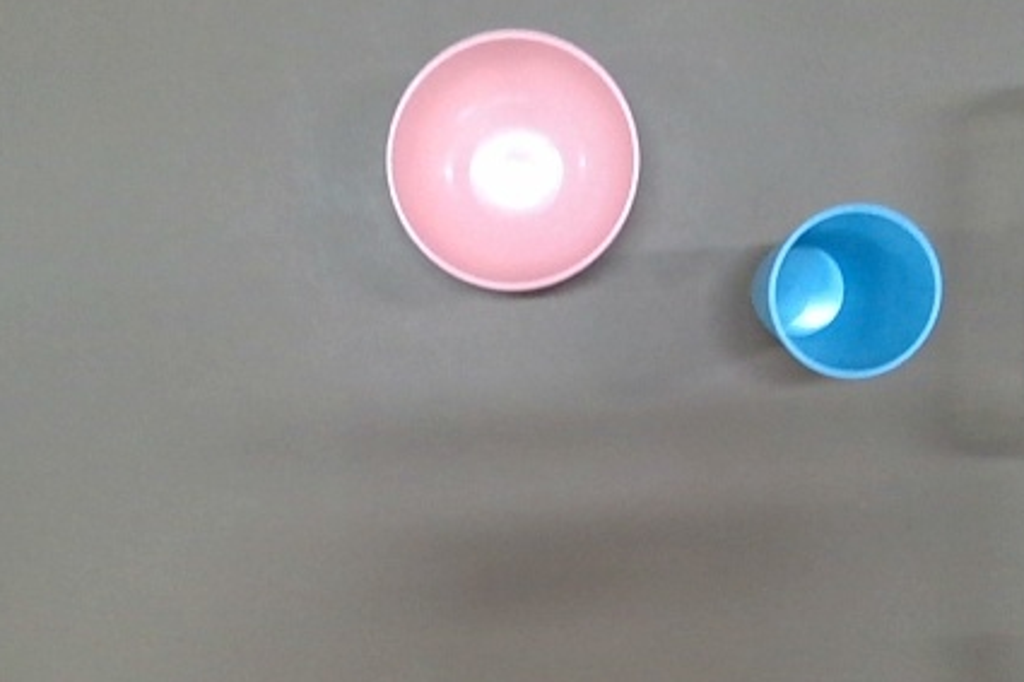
What's the actual width across the pink bowl (metres)?

~0.137 metres.

Kindly provide the distance between the pink bowl at pixel (512,143) and the blue cup at pixel (849,295). Use metres.

~0.215 metres.

How far is the blue cup at pixel (849,295) from me, looking through this camera (metres)?

~0.543 metres.

Depth of the pink bowl from the viewer (metres)?

~0.535 metres.

